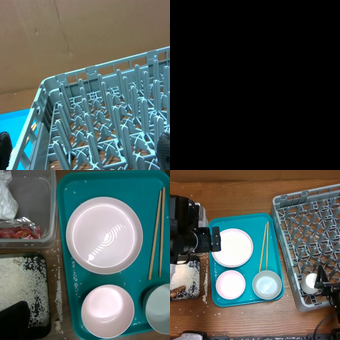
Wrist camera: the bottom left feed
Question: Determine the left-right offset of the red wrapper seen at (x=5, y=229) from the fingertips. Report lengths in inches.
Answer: 8.1 inches to the left

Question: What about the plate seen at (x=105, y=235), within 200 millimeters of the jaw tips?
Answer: no

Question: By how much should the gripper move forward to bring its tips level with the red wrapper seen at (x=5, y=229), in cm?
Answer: 24.1 centimeters

